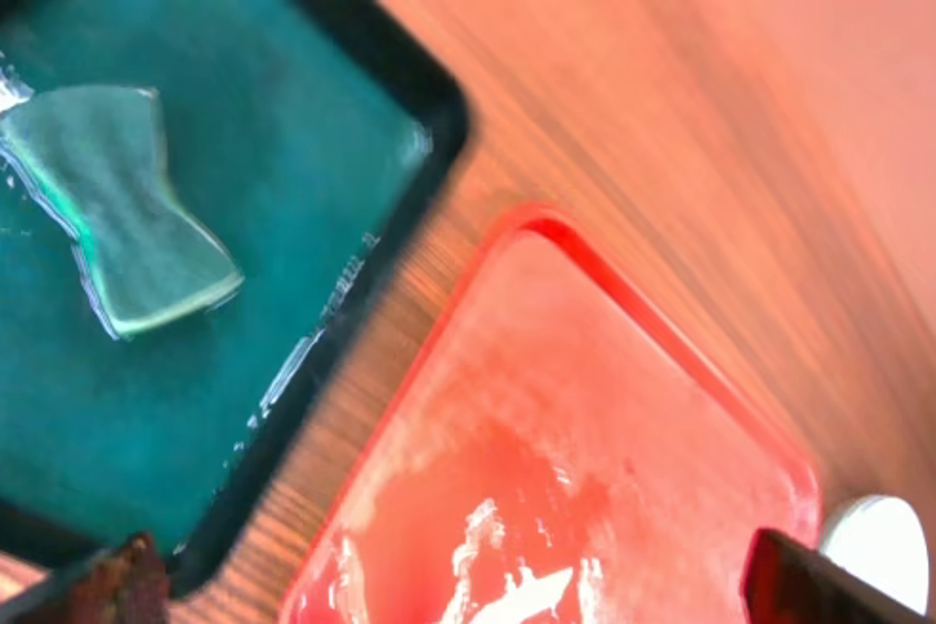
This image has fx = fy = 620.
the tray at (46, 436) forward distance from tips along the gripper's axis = 13.2 centimetres.
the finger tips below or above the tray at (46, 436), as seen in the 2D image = Below.
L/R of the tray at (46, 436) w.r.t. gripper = Left.
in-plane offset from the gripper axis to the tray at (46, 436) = 16.3 centimetres to the left, then 6.8 centimetres down.
